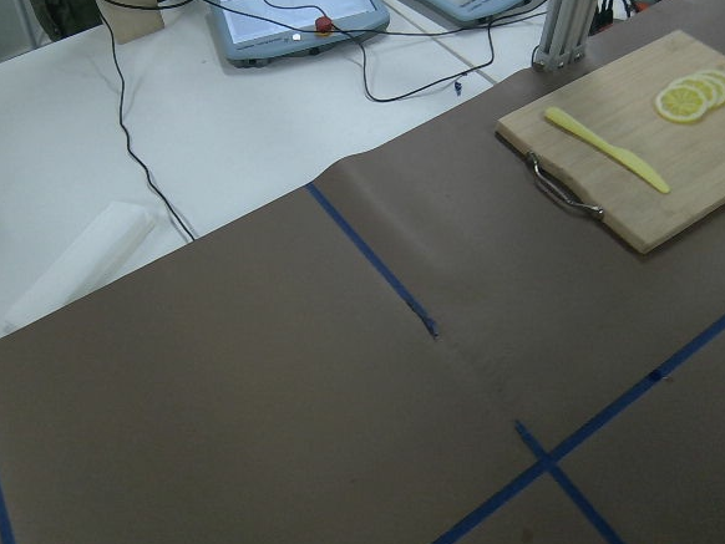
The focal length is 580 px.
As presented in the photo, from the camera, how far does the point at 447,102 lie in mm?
921

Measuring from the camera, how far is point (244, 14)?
1042 millimetres

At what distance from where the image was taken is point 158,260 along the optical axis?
0.629 meters

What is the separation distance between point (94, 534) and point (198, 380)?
150 millimetres

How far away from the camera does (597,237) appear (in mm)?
625

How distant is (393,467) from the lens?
49.2 cm

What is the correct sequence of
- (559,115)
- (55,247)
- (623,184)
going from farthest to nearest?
1. (55,247)
2. (559,115)
3. (623,184)

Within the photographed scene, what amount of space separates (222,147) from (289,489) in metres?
0.566

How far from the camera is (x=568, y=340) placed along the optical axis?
1.821 feet

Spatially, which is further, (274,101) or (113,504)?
(274,101)

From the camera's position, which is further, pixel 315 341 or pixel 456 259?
pixel 456 259

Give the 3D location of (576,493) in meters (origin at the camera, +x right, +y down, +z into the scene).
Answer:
(0.173, 0.180, 0.474)

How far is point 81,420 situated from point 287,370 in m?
0.191

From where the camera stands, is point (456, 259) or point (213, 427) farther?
point (456, 259)

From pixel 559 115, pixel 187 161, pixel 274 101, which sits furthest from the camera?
pixel 274 101

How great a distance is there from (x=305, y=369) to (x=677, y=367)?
1.121 feet

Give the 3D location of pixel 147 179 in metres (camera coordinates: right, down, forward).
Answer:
(-0.317, -0.136, 0.849)

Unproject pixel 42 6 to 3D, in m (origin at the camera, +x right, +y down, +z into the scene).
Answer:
(-0.722, -0.600, 1.287)

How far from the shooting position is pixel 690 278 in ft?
1.935

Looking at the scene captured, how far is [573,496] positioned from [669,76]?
559 mm

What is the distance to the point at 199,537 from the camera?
46.6 centimetres

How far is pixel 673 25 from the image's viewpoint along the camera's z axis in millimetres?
841

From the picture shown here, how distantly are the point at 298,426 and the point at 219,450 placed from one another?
0.232 ft
